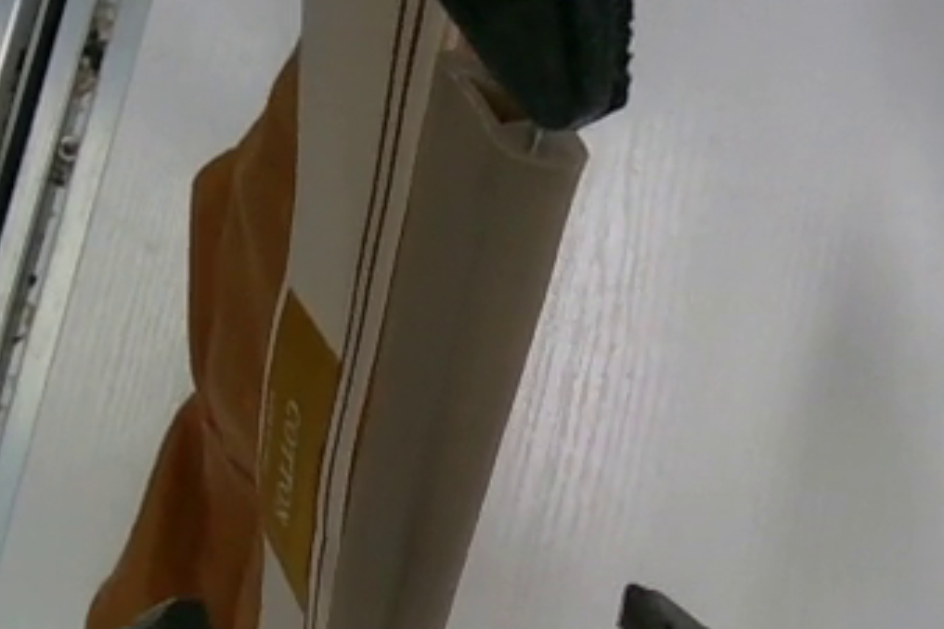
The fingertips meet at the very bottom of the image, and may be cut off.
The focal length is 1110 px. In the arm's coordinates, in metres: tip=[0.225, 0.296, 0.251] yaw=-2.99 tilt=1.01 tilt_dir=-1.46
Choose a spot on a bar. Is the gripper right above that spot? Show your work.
Bar: at (394, 418)
Spot straight below the gripper: (408, 622)
Gap right in the picture ≈ -0.002 m
Gap up in the picture ≈ 0.027 m
Picture right, in the arm's axes = (cos(yaw), sin(yaw)) = (cos(-2.99), sin(-2.99)) = (-0.989, -0.151)
Picture up, in the arm's axes = (-sin(yaw), cos(yaw)) = (0.151, -0.989)
Move = gap right * picture right + gap up * picture up = -0.002 * (-0.989, -0.151) + 0.027 * (0.151, -0.989) = (0.006, -0.026) m
New position = tip + move = (0.225, 0.296) + (0.006, -0.026) = (0.231, 0.270) m
Length of the move = sqrt(0.006^2 + (-0.026)^2) = 0.027 m
Lined up (within 0.02 m)? 0.027 >= 0.02, so no
